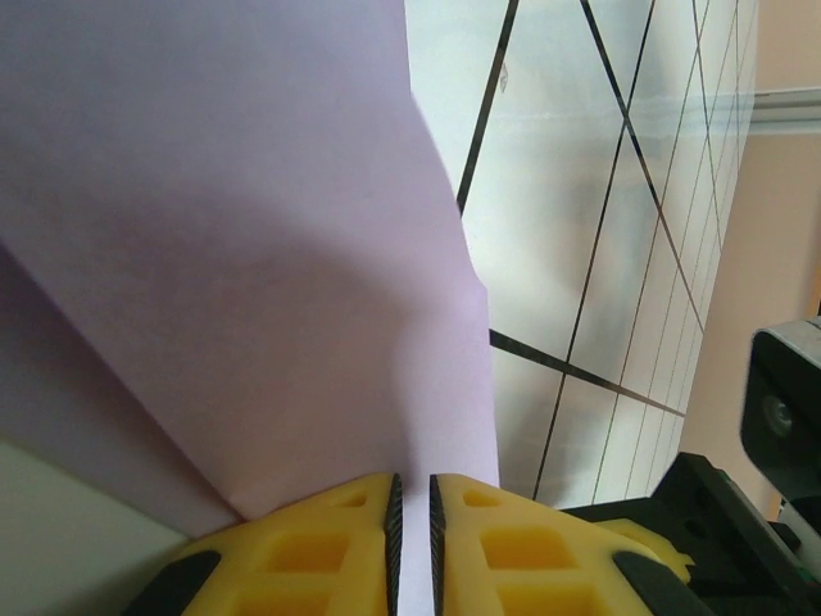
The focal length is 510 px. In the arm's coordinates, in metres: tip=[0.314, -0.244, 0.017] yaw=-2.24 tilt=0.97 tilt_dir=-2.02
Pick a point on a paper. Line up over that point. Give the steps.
Paper: pixel (231, 257)
Where the gripper would land: (372, 477)
Gap right in the picture ≈ -0.027 m
Gap up in the picture ≈ 0.047 m
Picture right, in the arm's axes = (cos(yaw), sin(yaw)) = (cos(-2.24), sin(-2.24)) = (-0.620, -0.784)
Picture up, in the arm's axes = (-sin(yaw), cos(yaw)) = (0.784, -0.620)
Move = gap right × picture right + gap up × picture up = -0.027 × (-0.620, -0.784) + 0.047 × (0.784, -0.620) = (0.054, -0.008) m
New position = tip + move = (0.314, -0.244) + (0.054, -0.008) = (0.368, -0.252) m
Length of the move = √(0.054² + (-0.008)²) = 0.055 m
Lined up to begin with (within 0.02 m)? 0.055 ≥ 0.02, so no
